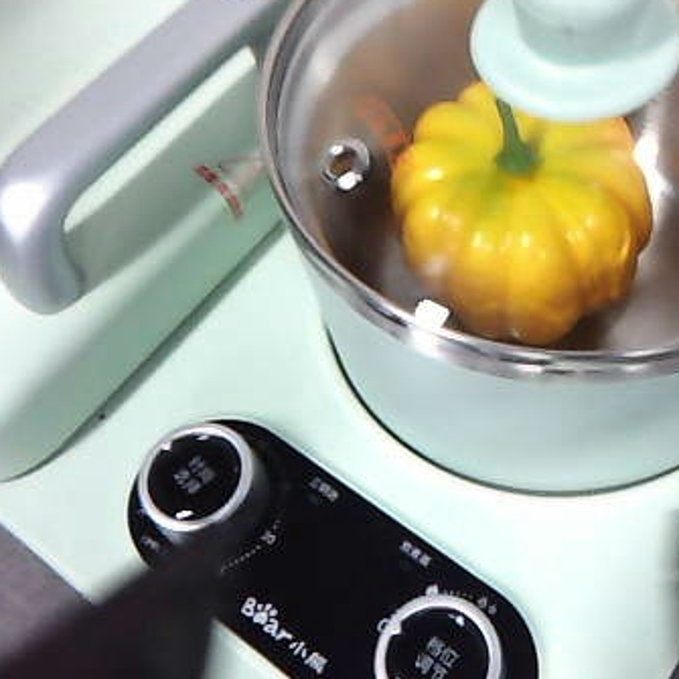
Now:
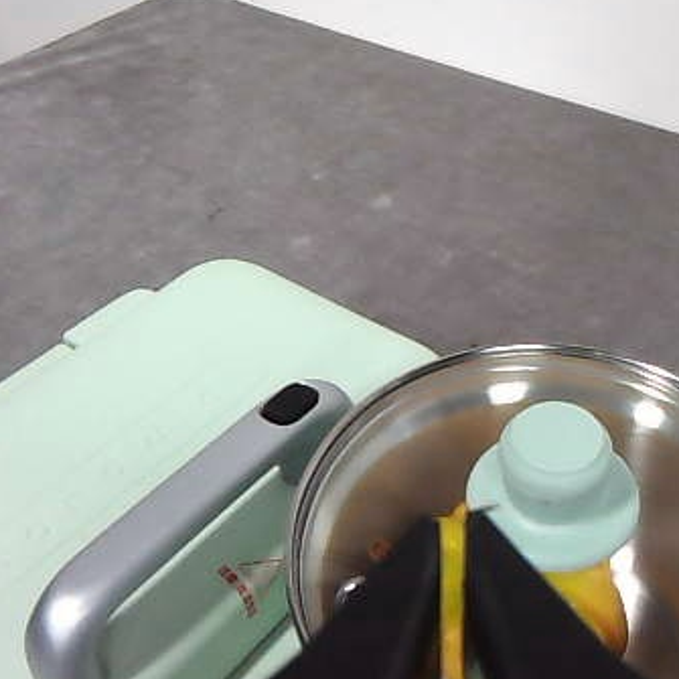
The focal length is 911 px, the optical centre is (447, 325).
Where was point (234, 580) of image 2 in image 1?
[213, 179]
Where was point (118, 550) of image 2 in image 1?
[70, 134]
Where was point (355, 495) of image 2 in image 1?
[343, 74]
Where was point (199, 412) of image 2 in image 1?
[158, 2]
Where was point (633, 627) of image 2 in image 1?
[656, 220]
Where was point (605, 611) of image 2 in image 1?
[629, 193]
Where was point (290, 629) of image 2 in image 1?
[284, 236]
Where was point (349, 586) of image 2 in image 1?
[338, 166]
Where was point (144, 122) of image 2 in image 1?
out of view
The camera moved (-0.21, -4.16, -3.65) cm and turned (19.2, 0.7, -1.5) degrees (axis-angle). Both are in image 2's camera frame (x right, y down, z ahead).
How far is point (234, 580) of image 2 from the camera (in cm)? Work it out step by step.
Match in image 1: (213, 179)
Lens distortion: small
Corrected for the turn = (213, 179) rotated by (-19.2, -0.7, 1.5) degrees = (200, 481)
Parallax in y = 481 - 580 = -99 px
Pixels from centre = 481 - 325 = 156 px
Depth = (focal length × move down - pixels from centre × move ahead) / parallax = (911 × (-4.16) - 156 × (-3.65)) / (-99) = (-3789.76 - (-569.4)) / (-99) = -3220.36 / (-99) = 32.5 cm
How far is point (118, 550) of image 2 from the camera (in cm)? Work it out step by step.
Match in image 1: (70, 134)
Lens distortion: small
Corrected for the turn = (70, 134) rotated by (-19.2, -0.7, 1.5) degrees = (64, 433)
Parallax in y = 433 - 550 = -117 px
Pixels from centre = 433 - 325 = 108 px
Depth = (focal length × move down - pixels from centre × move ahead) / parallax = (911 × (-4.16) - 108 × (-3.65)) / (-117) = (-3789.76 - (-394.2)) / (-117) = -3395.56 / (-117) = 29.0 cm
